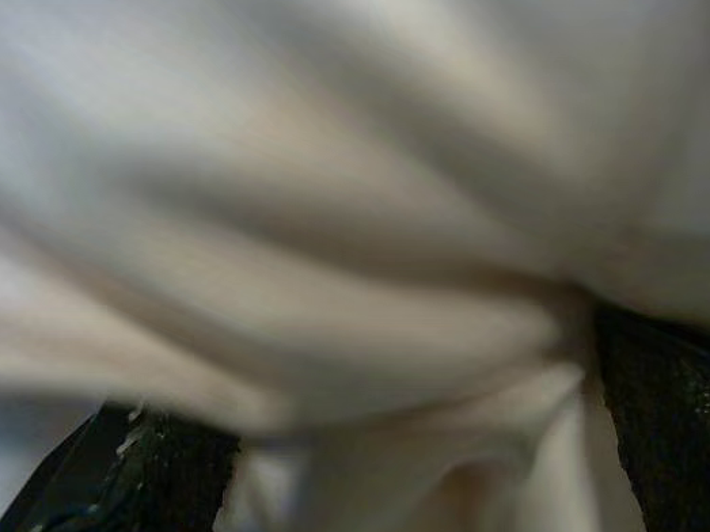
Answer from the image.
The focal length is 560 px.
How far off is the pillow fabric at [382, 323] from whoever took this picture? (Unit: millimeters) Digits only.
68
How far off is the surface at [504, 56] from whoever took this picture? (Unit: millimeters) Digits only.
58
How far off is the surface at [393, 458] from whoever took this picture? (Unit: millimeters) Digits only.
87
